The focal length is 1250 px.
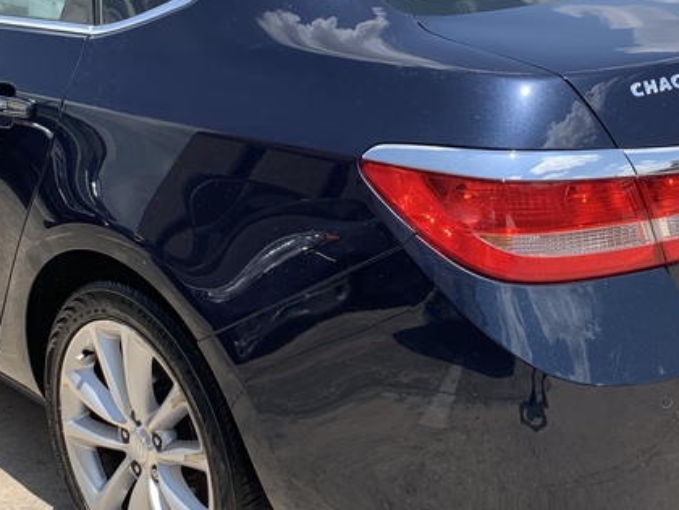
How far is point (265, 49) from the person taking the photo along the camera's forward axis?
2.33 m

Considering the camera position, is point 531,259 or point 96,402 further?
point 96,402

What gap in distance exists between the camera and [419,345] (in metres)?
2.05

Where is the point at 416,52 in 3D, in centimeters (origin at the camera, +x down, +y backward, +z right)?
(-35, -216, 13)

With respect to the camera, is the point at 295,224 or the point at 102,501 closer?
the point at 295,224

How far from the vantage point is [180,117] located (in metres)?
2.38

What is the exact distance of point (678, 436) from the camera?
6.82 feet

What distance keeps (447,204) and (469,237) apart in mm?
64

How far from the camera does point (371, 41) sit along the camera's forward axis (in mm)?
2230

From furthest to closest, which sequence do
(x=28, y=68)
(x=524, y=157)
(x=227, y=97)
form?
(x=28, y=68) → (x=227, y=97) → (x=524, y=157)

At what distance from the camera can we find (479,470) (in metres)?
2.06

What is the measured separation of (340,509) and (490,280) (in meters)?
0.53

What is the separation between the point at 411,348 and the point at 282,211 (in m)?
0.34

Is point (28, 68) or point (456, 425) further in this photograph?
point (28, 68)

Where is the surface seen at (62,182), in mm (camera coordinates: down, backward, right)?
(-153, -2613, -581)

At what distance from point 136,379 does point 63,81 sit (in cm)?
65

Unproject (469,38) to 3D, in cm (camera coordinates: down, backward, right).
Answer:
(-39, -222, 23)

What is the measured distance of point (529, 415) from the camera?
199cm

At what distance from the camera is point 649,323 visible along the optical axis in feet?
6.66

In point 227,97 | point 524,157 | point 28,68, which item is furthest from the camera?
point 28,68

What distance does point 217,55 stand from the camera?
239 centimetres

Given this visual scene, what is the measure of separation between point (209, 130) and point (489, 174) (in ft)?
1.97

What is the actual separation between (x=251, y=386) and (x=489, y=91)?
0.69 m
